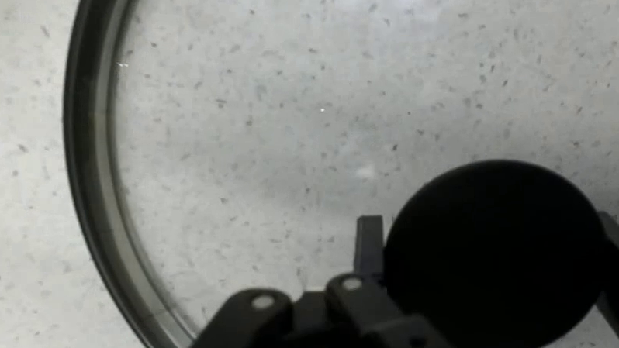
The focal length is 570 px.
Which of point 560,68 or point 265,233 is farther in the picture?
point 265,233

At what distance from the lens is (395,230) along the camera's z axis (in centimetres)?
14.4

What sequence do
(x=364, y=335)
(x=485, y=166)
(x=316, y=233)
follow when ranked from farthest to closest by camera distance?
1. (x=316, y=233)
2. (x=485, y=166)
3. (x=364, y=335)

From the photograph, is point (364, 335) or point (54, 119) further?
point (54, 119)

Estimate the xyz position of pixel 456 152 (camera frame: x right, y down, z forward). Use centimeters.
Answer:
(5.7, -0.8, 21.5)

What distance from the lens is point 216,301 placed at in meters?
0.246

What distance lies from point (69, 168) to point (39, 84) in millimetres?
34

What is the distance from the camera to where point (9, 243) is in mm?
243

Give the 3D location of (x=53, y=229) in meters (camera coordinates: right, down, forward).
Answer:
(-0.100, 0.022, 0.239)

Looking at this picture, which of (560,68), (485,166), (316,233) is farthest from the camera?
(316,233)

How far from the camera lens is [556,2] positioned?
19.3 centimetres

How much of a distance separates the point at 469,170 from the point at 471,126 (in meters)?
0.076

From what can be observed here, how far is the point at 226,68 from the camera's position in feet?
0.690

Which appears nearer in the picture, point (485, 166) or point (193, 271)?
point (485, 166)

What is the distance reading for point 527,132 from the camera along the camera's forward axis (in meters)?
0.209

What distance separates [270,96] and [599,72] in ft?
0.399

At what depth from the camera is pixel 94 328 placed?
25.5 cm

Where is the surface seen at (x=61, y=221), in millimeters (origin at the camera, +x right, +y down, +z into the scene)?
(-97, 19, 237)

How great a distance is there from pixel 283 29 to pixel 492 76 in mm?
77

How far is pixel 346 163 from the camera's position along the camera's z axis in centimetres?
22.0

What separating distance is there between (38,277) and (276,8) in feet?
0.487

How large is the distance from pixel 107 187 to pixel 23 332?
0.086 meters

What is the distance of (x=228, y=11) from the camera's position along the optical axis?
0.203 m
